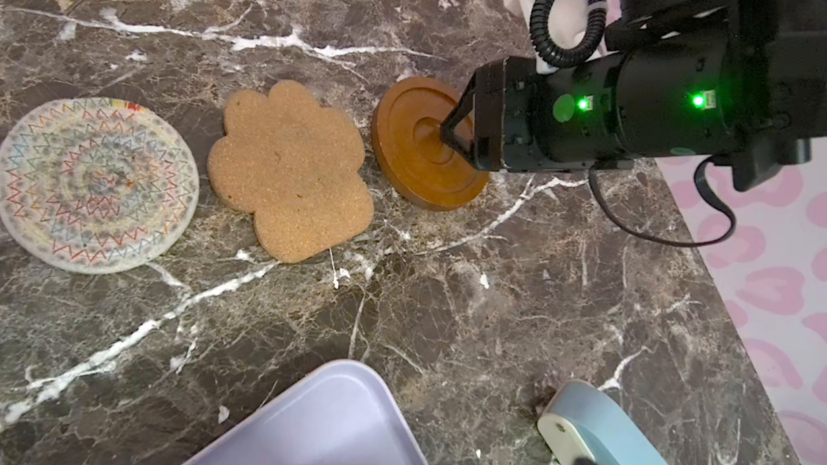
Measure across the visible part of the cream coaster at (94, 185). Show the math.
Actual span ≈ 10.3 cm
Edge pixels: (91, 97), (100, 274)
Span in pixels = √((100 - 91)² + (274 - 97)²) = 177 px
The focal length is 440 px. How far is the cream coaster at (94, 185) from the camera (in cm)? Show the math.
Distance from the camera = focal length · actual span / span in pixels = 440 · 10.3 / 177 = 25.6 cm
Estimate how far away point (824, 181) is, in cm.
44.4
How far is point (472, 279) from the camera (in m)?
0.355
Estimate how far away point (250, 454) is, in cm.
25.5
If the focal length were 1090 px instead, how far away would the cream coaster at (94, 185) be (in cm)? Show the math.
Distance from the camera = focal length · actual span / span in pixels = 1090 · 10.3 / 177 = 63.4 cm
